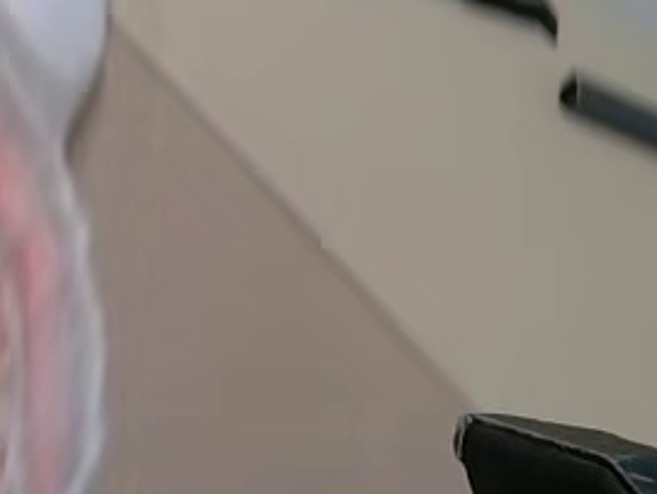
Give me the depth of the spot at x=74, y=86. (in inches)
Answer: Around 14.5 in
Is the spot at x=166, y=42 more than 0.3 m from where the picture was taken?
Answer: Yes
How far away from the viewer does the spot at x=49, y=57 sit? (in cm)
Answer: Around 36.3 cm
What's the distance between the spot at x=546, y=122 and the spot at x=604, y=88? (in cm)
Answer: Around 4.9 cm
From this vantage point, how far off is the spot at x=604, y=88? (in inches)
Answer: Around 24.2 in
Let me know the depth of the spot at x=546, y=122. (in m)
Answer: Around 0.591 m
